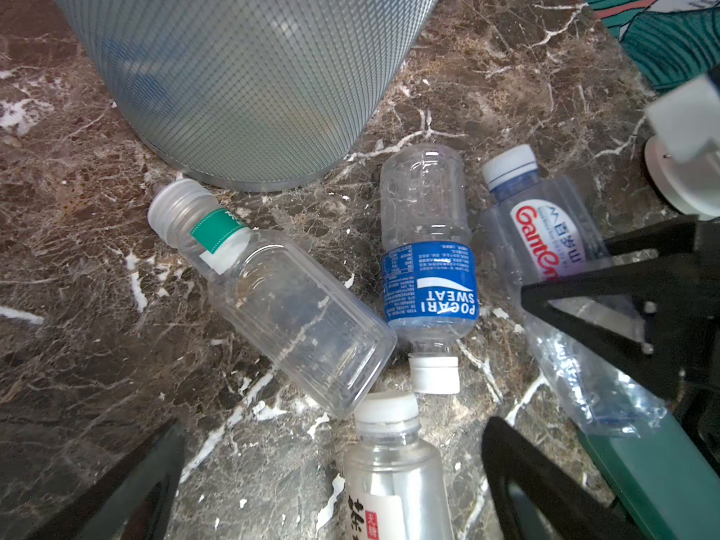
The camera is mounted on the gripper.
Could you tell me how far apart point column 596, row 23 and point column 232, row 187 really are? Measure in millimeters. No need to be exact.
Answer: 579 mm
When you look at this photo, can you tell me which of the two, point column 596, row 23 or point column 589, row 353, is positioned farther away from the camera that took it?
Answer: Point column 596, row 23
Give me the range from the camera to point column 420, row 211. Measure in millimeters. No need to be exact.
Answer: 217 mm
